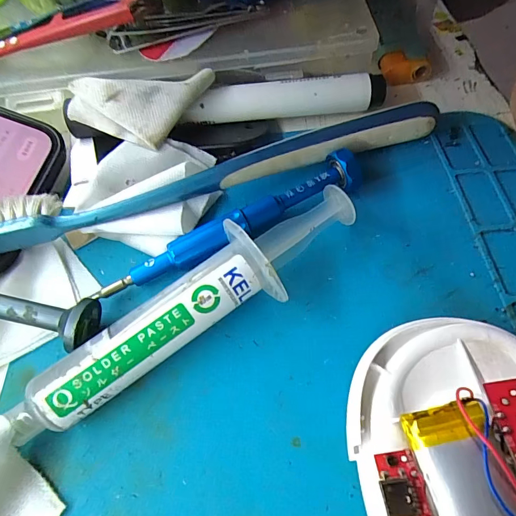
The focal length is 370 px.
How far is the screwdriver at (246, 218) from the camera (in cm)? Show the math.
Edge pixels: (94, 299), (355, 157)
Real size across the view: about 11.0 cm
Size in the image = sqrt((355 - 94)^2 + (299 - 157)^2) = 297 px
Distance from the camera = focal length * real size / size in the image = 370 * 11.0 / 297 = 13.7 cm
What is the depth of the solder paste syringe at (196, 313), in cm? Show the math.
Edge pixels: (0, 419), (355, 209)
Real size across the view: about 12.8 cm
Size in the image = sqrt((355 - 0)^2 + (419 - 209)^2) = 412 px
Distance from the camera = focal length * real size / size in the image = 370 * 12.8 / 412 = 11.5 cm
